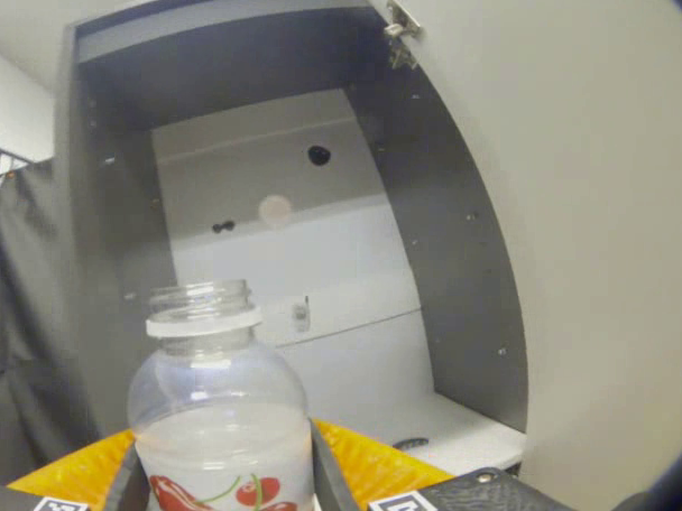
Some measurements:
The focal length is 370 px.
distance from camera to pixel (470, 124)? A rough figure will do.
23 centimeters
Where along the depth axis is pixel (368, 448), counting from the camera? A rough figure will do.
11 centimeters
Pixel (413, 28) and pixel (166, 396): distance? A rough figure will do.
31 centimeters
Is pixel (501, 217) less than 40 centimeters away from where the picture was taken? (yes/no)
yes
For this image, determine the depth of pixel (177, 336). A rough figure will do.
10 centimeters
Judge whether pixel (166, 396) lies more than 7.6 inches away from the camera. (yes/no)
no
